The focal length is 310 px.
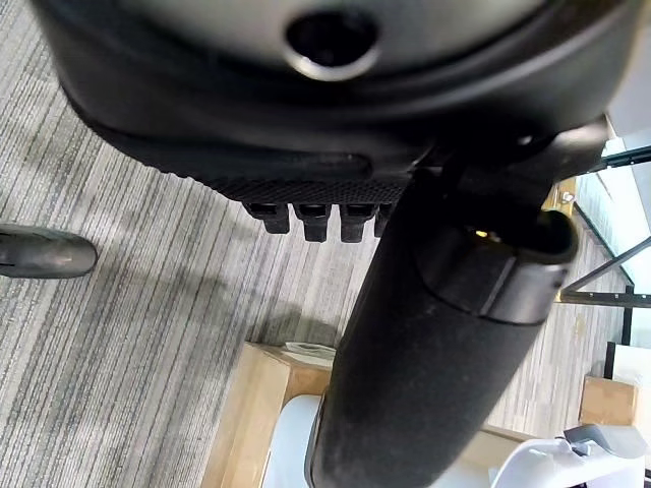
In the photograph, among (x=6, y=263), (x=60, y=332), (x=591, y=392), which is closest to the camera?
(x=6, y=263)

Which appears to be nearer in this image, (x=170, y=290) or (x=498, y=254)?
(x=498, y=254)

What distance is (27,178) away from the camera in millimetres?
405

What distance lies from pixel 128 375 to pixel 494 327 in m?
0.564

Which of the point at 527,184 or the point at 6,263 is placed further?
the point at 6,263

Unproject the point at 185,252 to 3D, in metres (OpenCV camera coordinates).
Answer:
(-0.261, -0.008, 0.515)

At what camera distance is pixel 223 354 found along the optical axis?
553 mm

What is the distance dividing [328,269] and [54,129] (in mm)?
500

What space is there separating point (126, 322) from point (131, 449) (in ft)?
0.651

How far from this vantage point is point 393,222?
0.083 meters

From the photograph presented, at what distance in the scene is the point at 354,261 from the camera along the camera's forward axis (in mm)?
737

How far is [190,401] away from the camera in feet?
1.711

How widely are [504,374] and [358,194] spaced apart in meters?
0.068

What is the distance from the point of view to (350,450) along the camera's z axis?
102 millimetres

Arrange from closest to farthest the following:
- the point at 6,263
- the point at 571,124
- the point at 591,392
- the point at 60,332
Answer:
the point at 571,124 → the point at 6,263 → the point at 60,332 → the point at 591,392

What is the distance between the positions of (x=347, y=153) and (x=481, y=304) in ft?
0.156

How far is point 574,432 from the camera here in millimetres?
238

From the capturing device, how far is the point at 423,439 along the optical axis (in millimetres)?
93

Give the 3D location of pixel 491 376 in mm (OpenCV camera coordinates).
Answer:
(41, 32, 83)

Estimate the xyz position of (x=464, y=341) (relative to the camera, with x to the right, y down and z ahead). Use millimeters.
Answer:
(32, 22, 79)

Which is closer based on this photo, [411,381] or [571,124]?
[571,124]

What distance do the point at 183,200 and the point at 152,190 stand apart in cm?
4.6

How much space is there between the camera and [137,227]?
47.7 centimetres
